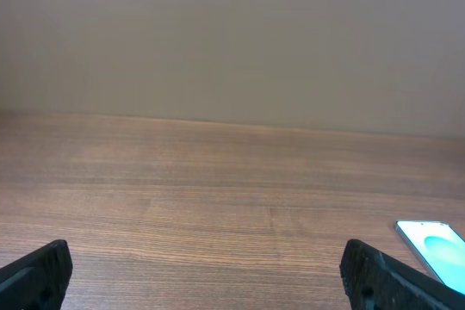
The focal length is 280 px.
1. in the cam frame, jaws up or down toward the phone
down
